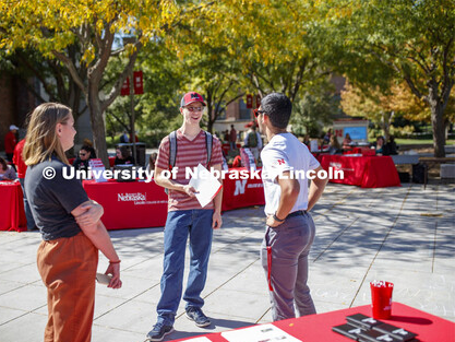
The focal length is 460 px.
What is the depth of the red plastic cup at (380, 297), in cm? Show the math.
Opposite edges: (381, 280), (381, 319)
Actual size ≈ 19.5 cm
Size in the image = 319 - 280 = 39 px
Depth = focal length · actual size / size in the image = 460 · 19.5 / 39 = 230.0 cm
